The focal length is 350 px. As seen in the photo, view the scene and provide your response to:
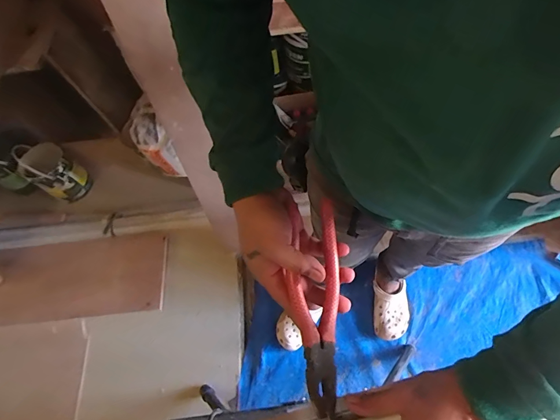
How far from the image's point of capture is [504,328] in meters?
1.161

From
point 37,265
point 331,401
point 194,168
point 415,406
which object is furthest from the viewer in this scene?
point 37,265

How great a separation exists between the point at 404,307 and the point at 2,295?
1.532m

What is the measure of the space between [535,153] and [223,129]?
0.286 metres

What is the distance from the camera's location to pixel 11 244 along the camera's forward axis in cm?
161.8

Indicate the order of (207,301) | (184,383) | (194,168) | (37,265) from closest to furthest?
(194,168)
(184,383)
(207,301)
(37,265)

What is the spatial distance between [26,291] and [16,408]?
0.394 metres

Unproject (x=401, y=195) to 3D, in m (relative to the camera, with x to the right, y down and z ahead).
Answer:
(0.113, -0.013, 0.320)

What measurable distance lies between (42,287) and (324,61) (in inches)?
59.62

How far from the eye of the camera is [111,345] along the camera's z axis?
130.6cm

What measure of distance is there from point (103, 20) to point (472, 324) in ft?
5.694

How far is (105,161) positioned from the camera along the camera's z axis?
5.594ft

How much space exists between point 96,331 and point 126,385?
22.7 cm

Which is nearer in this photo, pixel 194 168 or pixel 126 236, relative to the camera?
pixel 194 168

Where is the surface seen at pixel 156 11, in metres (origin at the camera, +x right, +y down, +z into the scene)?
(-0.254, -0.412, 0.762)

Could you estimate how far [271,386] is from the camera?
116.9 centimetres

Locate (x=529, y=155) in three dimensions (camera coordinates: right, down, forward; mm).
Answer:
(156, -34, 208)

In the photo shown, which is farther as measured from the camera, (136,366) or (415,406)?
(136,366)

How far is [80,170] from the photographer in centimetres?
163.2

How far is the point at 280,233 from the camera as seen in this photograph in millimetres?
358

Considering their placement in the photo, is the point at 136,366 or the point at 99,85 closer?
the point at 136,366

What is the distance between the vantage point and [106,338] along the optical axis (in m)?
1.316

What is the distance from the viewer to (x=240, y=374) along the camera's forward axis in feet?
4.028
